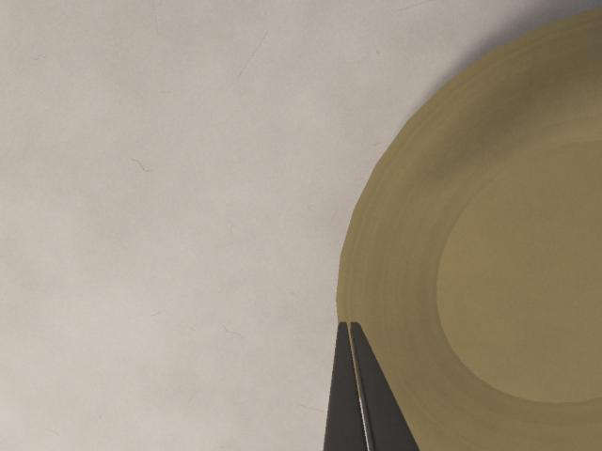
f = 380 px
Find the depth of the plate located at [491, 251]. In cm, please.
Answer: It's 16.6 centimeters away.
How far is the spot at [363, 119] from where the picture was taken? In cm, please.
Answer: 15.8 centimeters, roughly.
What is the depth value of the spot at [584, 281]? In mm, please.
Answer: I'd say 168 millimeters.
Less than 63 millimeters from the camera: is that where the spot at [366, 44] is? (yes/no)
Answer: no
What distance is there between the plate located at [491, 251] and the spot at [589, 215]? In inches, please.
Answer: Around 1.7 inches, point to point.
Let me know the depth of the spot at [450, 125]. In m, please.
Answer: Around 0.142 meters.
